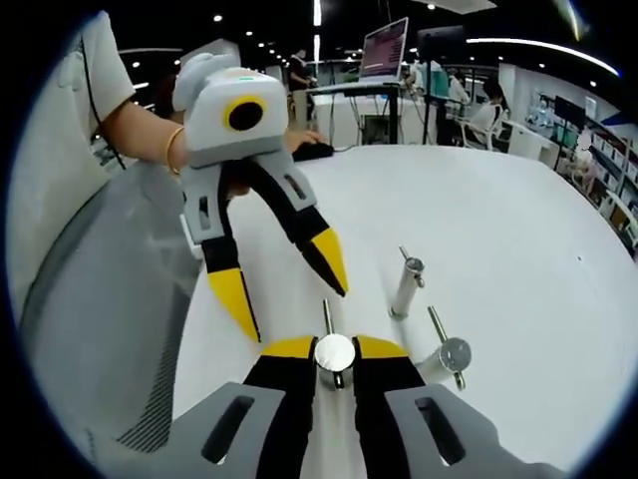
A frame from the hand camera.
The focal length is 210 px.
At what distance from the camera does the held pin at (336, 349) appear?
9.4cm.
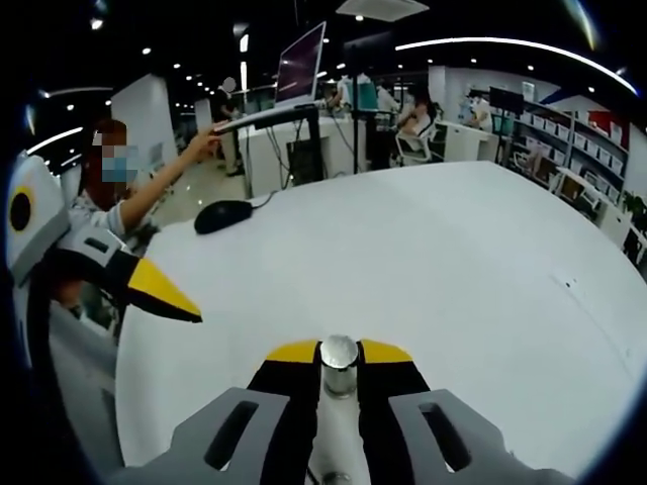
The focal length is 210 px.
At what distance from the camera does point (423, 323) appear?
17.1cm.
